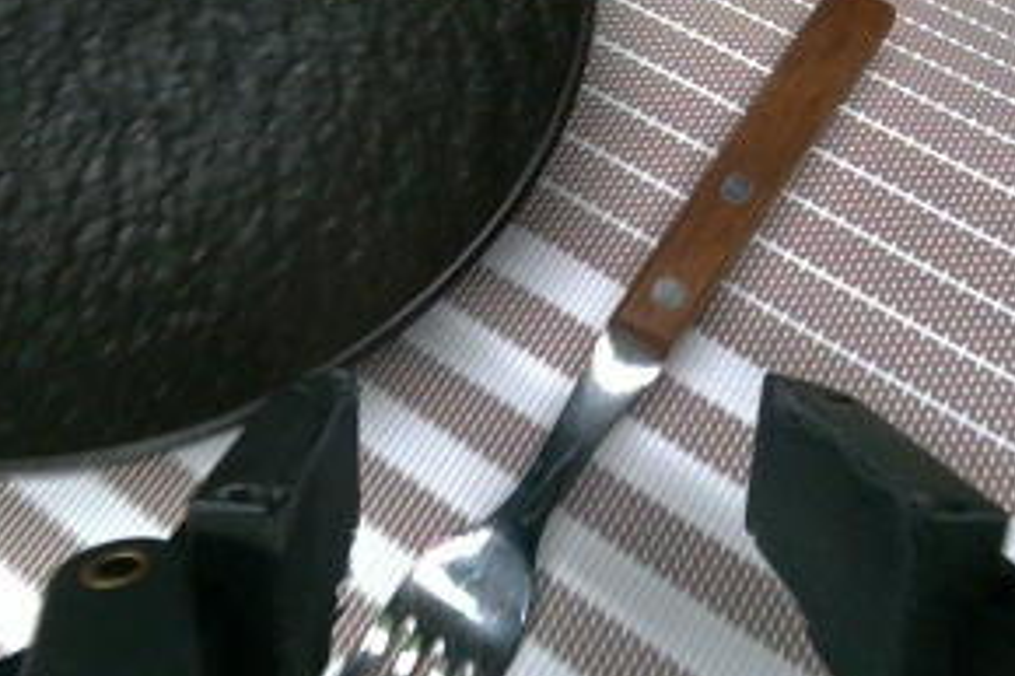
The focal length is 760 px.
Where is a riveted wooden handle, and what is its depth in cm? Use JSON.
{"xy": [845, 26], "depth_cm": 16.3}
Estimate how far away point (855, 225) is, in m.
0.160
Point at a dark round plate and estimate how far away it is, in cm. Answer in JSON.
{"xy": [131, 169], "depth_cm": 16.3}
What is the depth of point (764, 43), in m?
0.175
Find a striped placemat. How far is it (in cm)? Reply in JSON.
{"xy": [981, 274], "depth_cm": 15.5}
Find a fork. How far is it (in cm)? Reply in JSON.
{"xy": [425, 670], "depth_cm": 13.8}
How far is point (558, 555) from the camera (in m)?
0.144
